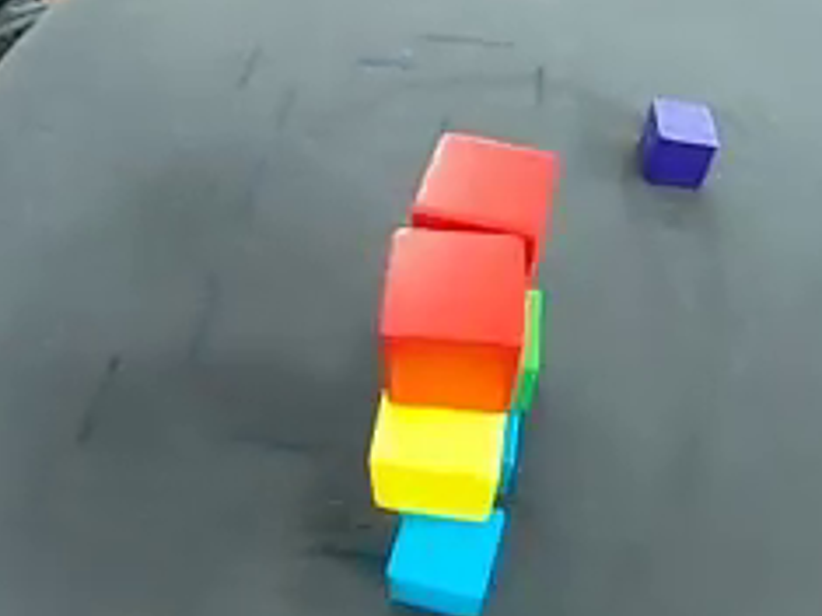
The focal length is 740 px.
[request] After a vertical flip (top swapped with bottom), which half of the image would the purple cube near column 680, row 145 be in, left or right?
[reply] Right.
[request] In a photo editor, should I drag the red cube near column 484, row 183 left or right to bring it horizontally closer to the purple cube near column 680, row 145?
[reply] Right.
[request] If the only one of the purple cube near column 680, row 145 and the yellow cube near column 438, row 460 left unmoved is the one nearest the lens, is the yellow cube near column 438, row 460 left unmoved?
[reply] Yes.
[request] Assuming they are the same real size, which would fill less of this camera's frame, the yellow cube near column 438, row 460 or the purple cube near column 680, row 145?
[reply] The purple cube.
